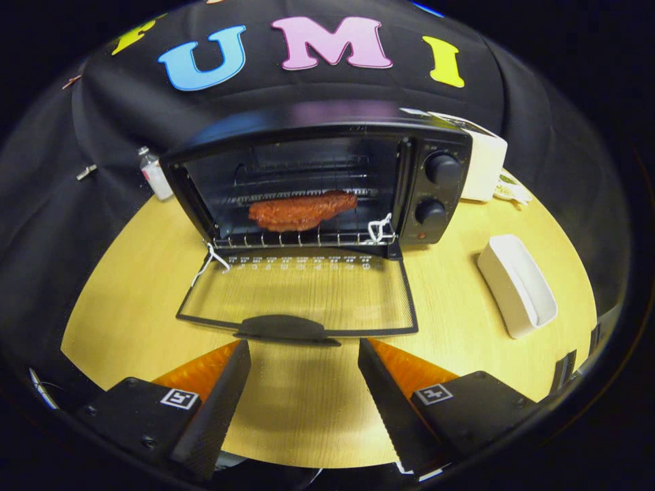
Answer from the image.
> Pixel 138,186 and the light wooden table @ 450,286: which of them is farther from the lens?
pixel 138,186
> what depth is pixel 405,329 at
22.1 cm
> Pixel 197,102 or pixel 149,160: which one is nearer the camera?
pixel 149,160
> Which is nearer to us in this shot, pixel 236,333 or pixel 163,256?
pixel 236,333
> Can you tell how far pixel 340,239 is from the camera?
28.1 cm
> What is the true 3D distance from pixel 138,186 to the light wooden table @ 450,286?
106.2 cm
